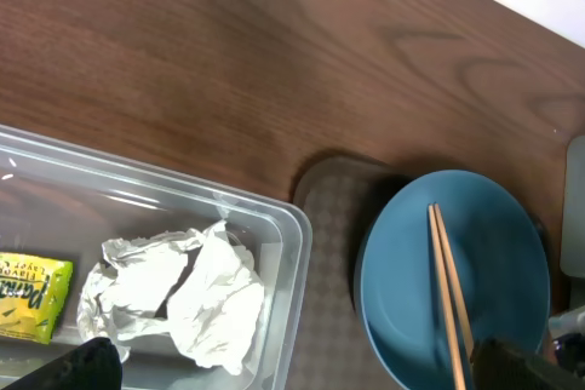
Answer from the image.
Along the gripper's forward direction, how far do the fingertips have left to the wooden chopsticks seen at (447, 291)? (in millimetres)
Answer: I'd say 225 millimetres.
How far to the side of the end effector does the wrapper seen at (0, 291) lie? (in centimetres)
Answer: Approximately 19.7 centimetres to the left.
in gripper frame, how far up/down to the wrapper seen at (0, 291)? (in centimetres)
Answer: The up/down move of the end effector in its own frame that lines it up with the wrapper seen at (0, 291) is 8.7 centimetres down.
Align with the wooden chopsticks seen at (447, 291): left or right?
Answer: For the wooden chopsticks seen at (447, 291), it's right.
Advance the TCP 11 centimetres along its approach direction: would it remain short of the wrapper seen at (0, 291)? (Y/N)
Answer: Y.
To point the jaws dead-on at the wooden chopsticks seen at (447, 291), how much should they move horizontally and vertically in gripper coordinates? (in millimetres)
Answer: Move the gripper 142 millimetres to the right and 147 millimetres down.
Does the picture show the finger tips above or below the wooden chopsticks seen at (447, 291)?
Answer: The finger tips appear below the wooden chopsticks seen at (447, 291) in the picture.
